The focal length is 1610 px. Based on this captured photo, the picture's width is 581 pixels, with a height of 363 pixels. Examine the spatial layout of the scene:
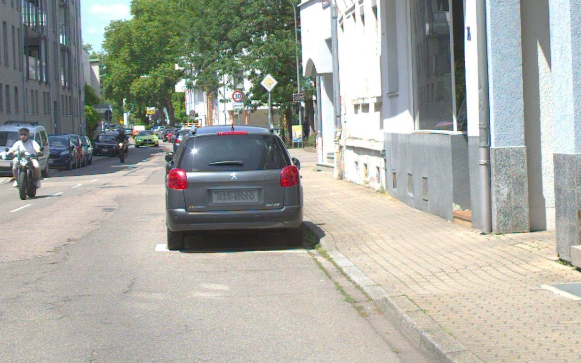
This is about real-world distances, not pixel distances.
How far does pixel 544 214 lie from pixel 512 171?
68 cm

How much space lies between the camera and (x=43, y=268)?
1794 cm

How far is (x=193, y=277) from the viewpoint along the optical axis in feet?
54.3

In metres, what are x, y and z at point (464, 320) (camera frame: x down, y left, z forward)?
(1.00, -1.25, 11.68)

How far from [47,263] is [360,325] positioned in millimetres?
6832

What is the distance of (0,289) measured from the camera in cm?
1554

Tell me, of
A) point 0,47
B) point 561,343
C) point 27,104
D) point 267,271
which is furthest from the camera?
point 27,104

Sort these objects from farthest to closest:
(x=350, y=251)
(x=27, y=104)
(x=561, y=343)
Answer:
(x=27, y=104) → (x=350, y=251) → (x=561, y=343)

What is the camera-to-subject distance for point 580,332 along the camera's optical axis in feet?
35.6

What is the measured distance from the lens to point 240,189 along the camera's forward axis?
1912 cm

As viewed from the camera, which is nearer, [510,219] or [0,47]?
[510,219]

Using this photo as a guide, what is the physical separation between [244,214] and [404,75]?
8.91m

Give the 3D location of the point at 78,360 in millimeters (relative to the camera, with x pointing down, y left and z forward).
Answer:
(1182, 1407, 10739)

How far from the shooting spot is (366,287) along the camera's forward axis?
50.2 ft

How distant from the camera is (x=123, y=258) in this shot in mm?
19123

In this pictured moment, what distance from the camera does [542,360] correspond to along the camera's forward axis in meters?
9.70

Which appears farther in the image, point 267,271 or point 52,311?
point 267,271

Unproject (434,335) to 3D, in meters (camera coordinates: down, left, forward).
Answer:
(1.03, -0.97, 10.87)

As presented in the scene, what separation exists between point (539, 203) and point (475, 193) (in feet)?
7.64

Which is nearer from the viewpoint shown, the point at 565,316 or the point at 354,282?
the point at 565,316

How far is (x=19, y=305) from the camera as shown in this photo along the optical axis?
45.7 ft

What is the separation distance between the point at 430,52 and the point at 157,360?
46.3 ft

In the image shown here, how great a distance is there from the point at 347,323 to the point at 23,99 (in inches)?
2492
